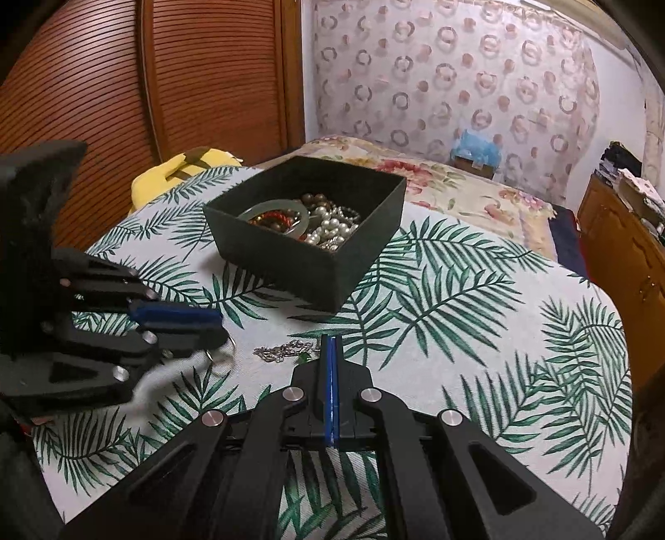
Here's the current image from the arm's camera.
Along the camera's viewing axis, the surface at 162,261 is 22.8 cm out.
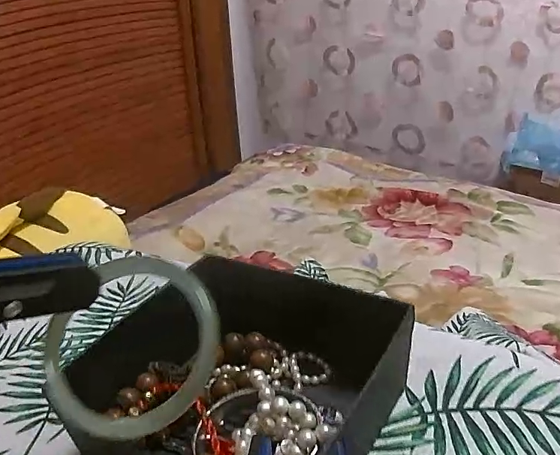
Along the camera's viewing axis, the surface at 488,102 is 180.4 cm out.
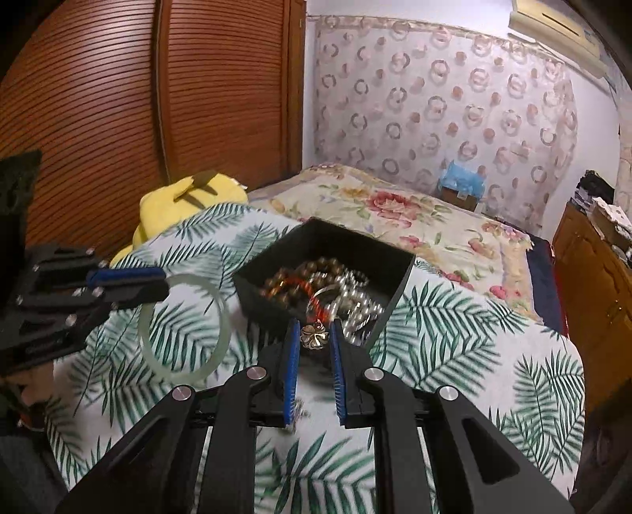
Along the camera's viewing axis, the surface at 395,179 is 194.2 cm out.
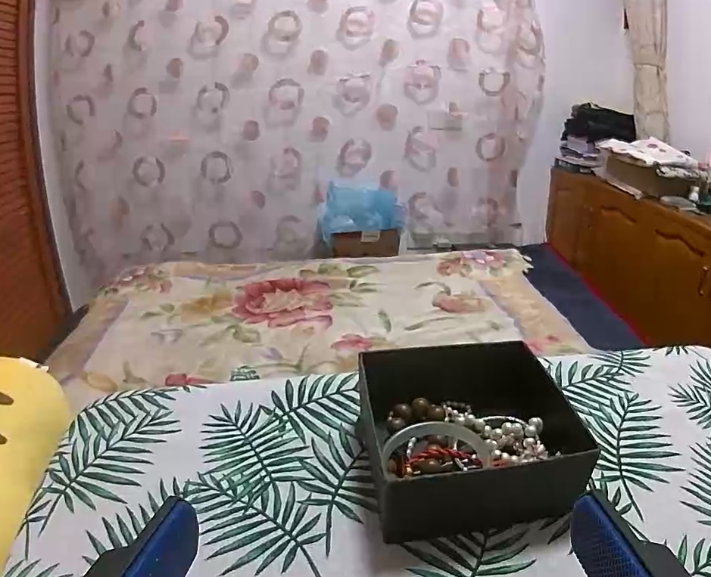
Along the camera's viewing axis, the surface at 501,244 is 223.2 cm out.
